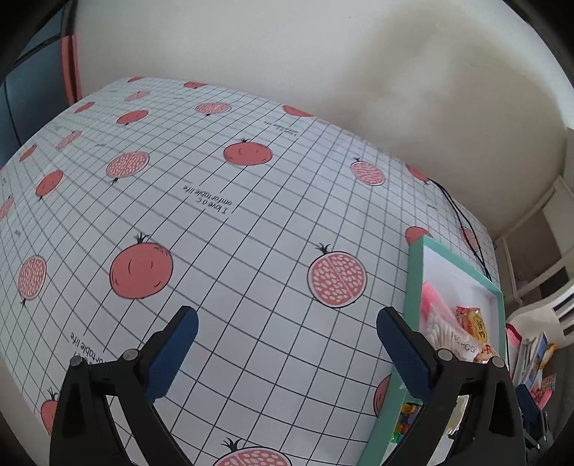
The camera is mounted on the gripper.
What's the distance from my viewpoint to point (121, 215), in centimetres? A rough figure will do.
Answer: around 20 cm
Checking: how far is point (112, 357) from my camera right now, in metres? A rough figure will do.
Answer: around 0.13 m
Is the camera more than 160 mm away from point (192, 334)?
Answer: no
